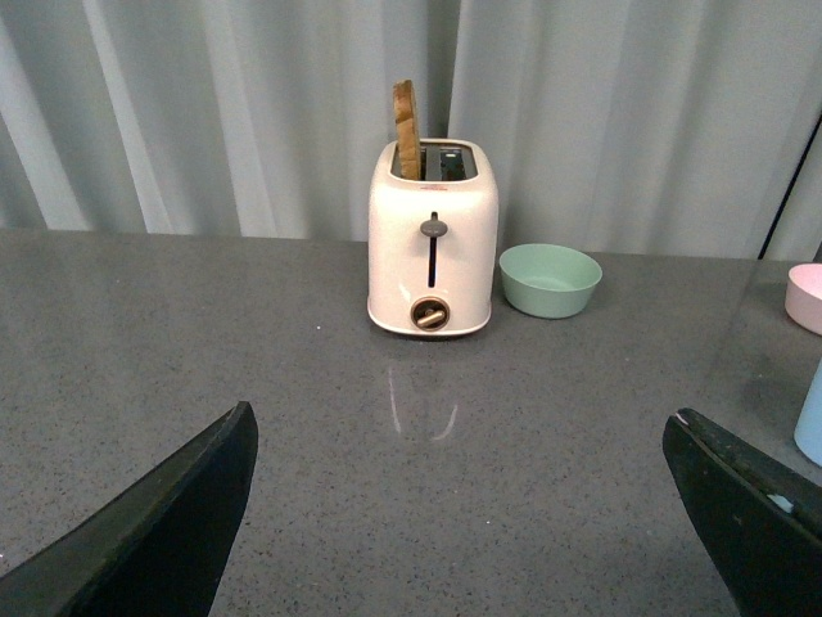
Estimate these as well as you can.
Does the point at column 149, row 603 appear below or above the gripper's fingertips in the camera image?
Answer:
Below.
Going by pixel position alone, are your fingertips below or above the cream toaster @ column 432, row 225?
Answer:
Below.
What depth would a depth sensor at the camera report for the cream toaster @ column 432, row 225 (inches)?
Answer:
Around 17.8 inches.
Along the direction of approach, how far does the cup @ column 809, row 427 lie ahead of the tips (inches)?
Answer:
Around 9.2 inches.
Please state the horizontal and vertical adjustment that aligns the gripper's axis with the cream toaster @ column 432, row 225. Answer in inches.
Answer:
0.4 inches to the right and 3.5 inches down.
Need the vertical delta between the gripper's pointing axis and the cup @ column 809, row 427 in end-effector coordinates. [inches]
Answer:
8.5 inches down.
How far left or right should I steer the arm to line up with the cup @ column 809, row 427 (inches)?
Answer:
12.4 inches to the right.
